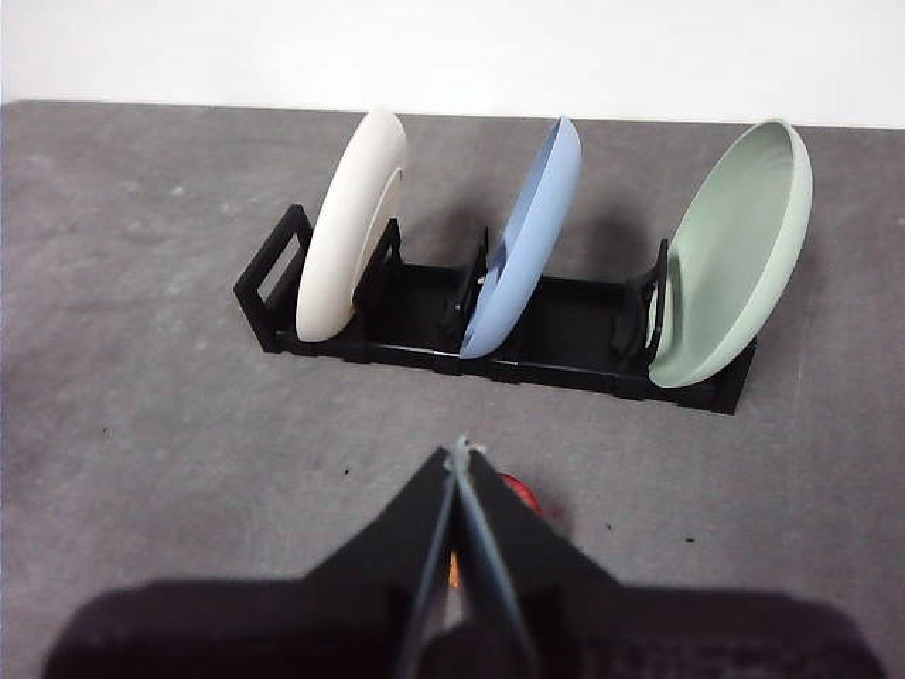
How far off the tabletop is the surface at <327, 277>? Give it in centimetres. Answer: 12.5 cm
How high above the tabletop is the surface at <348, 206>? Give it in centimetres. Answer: 16.6 cm
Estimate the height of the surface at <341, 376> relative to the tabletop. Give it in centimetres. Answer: 0.0 cm
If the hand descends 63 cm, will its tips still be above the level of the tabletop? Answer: no
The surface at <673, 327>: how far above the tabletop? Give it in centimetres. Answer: 3.0 cm
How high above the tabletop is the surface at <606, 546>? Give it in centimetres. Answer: 0.0 cm
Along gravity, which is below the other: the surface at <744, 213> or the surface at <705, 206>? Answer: the surface at <705, 206>
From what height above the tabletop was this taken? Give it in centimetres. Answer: 42.2 cm
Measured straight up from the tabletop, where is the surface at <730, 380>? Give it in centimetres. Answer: 3.8 cm
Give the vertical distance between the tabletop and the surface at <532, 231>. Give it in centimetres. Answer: 16.0 cm
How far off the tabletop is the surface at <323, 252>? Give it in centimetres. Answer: 14.5 cm
